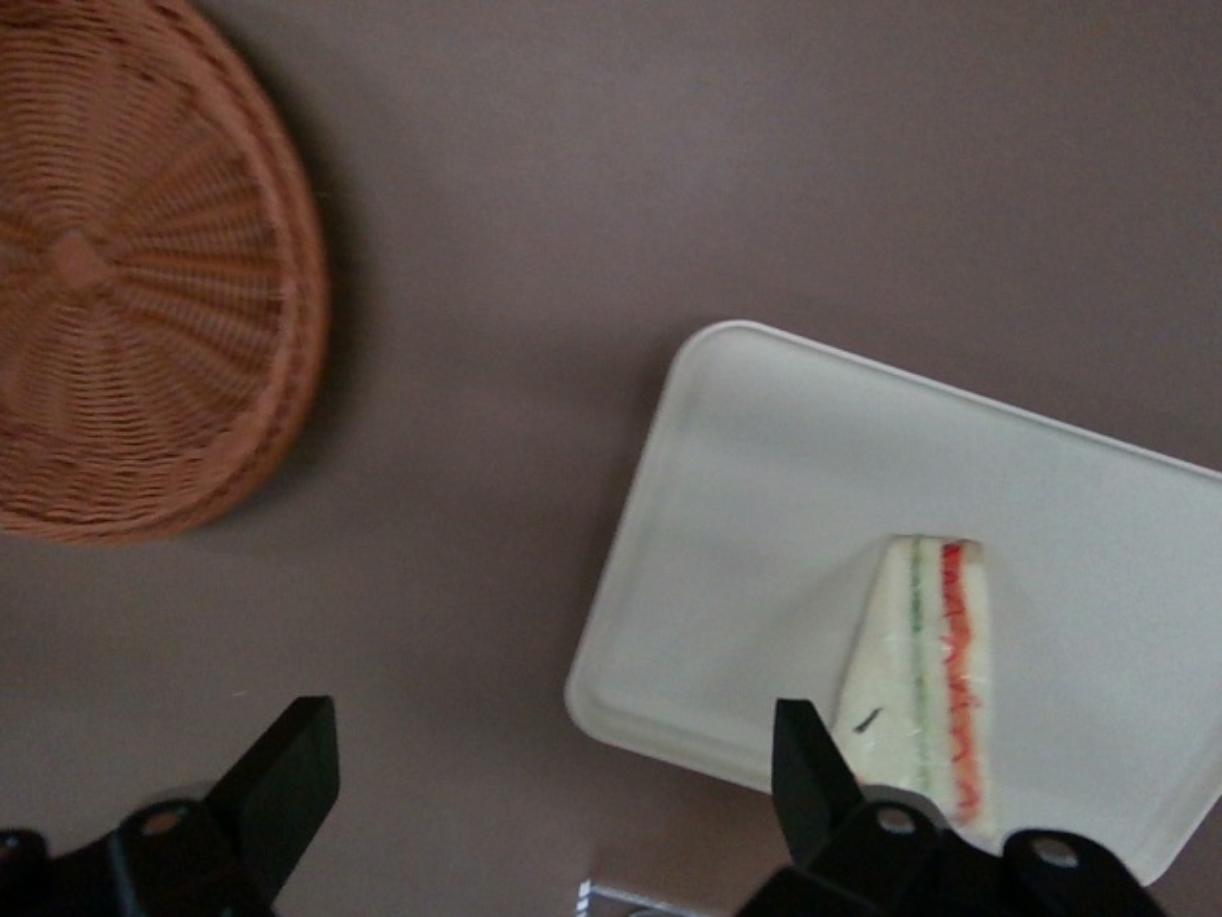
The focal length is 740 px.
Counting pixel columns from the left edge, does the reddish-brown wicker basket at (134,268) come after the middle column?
no

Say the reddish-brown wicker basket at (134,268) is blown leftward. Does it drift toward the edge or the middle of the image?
the edge

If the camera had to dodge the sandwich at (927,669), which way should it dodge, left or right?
left

